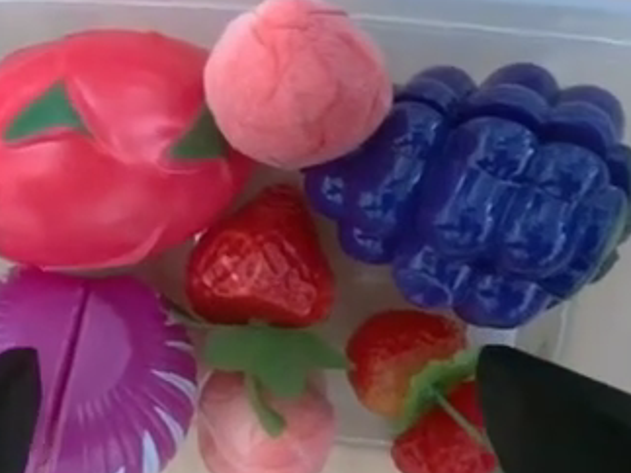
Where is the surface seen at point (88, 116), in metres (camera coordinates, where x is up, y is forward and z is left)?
(0.020, 0.103, 0.038)

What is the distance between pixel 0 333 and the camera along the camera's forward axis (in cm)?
11.1

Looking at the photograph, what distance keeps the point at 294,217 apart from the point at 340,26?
4.1cm

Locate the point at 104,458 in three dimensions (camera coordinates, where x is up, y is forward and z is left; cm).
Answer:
(-4.2, 11.4, 4.0)

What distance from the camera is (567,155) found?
0.11m

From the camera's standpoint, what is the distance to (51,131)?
0.333ft

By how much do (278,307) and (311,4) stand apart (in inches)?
2.23

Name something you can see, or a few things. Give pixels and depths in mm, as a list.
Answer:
- red dragon fruit (77, 145): 103 mm

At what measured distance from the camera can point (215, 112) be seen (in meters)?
0.10

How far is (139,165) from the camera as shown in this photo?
10.7 centimetres

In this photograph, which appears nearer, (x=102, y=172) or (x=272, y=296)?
(x=102, y=172)

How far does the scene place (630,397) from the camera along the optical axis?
0.09 meters

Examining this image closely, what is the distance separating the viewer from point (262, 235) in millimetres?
127

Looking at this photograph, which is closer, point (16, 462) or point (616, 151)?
point (16, 462)

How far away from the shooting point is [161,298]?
12.8 centimetres

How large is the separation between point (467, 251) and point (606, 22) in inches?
3.02

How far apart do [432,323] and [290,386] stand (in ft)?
0.11

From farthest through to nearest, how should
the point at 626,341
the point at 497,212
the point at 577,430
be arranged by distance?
the point at 626,341 → the point at 497,212 → the point at 577,430
